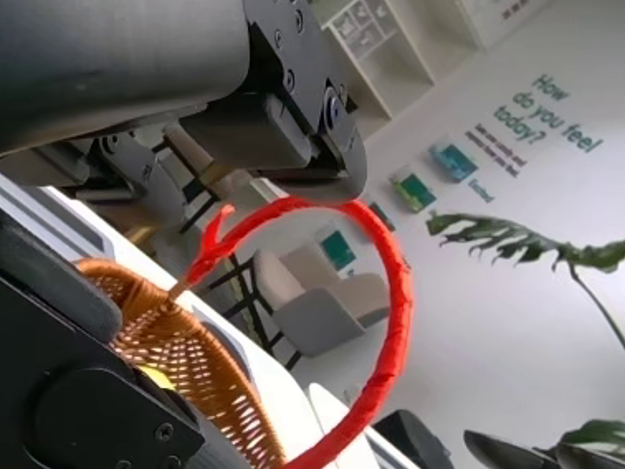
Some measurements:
(1) Is the separation between the surface at [382, 433] and the camera under 500 cm? (Y/N)
Solution: Y
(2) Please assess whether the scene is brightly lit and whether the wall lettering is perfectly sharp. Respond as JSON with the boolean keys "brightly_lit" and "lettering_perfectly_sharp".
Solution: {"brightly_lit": true, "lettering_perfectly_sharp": false}
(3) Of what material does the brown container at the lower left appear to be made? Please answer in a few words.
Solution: Woven wicker or rattan
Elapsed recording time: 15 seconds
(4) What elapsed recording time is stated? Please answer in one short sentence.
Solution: The stated elapsed recording time is 15 seconds.
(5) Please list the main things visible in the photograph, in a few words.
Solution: Gripper, red-wrapped handle, basket, chairs, shelves, plant leaves, wall lettering
